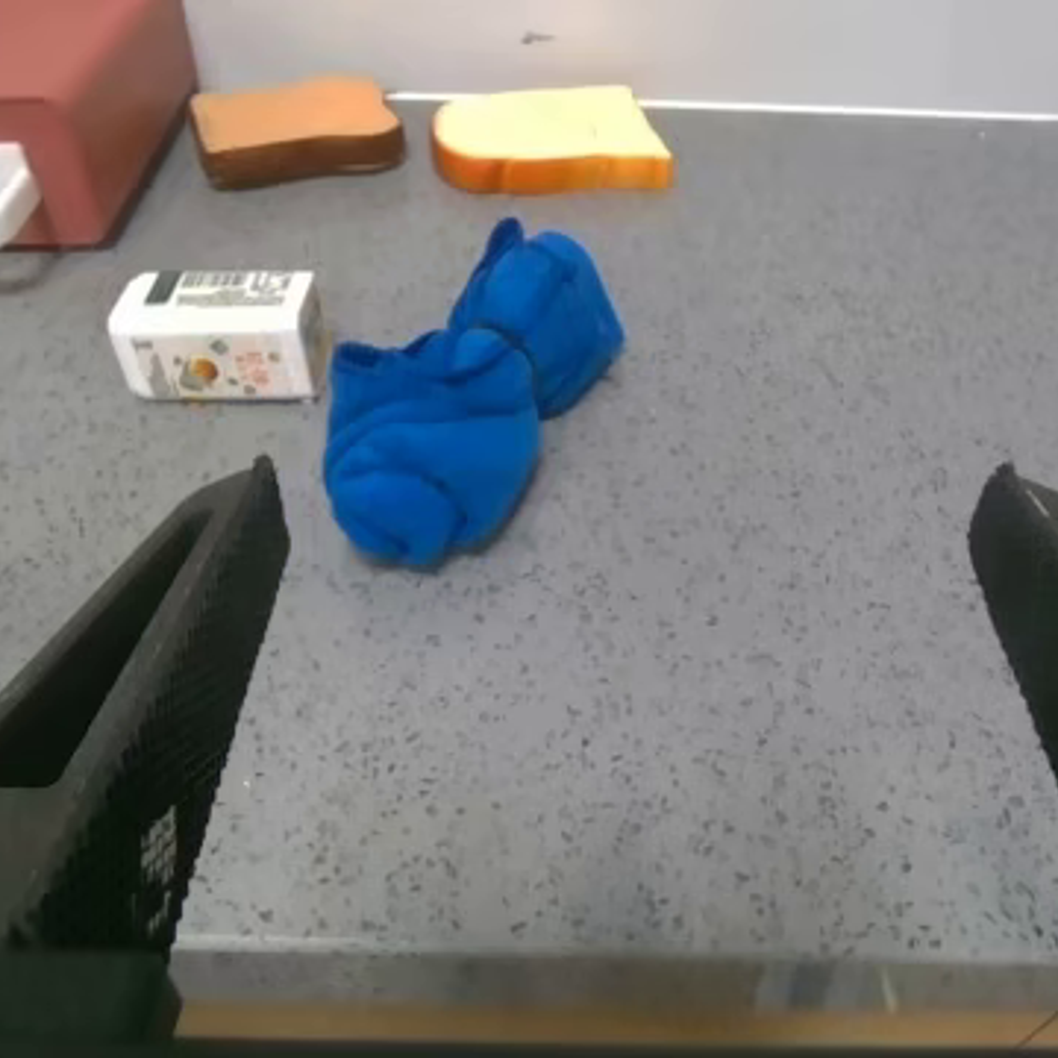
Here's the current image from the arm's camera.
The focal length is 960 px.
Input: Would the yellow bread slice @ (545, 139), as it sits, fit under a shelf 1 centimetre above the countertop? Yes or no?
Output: No.
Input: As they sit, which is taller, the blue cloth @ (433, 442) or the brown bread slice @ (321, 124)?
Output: The blue cloth.
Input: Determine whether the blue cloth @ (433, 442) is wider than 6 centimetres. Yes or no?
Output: Yes.
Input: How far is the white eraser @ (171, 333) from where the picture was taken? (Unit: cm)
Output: Roughly 38.0 centimetres.
